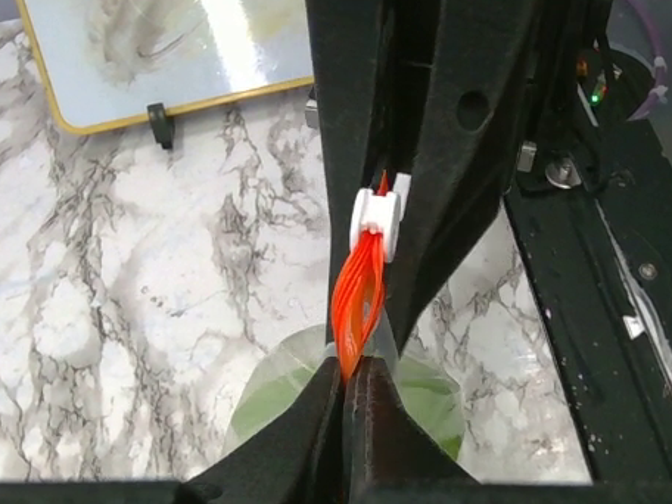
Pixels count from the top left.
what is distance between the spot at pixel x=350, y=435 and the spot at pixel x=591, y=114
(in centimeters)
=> Roughly 47.5 cm in a straight line.
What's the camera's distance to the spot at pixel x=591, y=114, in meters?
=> 0.505 m, roughly.
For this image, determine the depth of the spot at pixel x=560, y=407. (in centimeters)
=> Its depth is about 37.9 cm.
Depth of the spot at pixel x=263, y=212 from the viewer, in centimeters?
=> 50.3 cm from the camera.
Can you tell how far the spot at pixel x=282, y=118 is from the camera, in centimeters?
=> Close to 55.9 cm.
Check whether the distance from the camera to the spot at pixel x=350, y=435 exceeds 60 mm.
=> yes
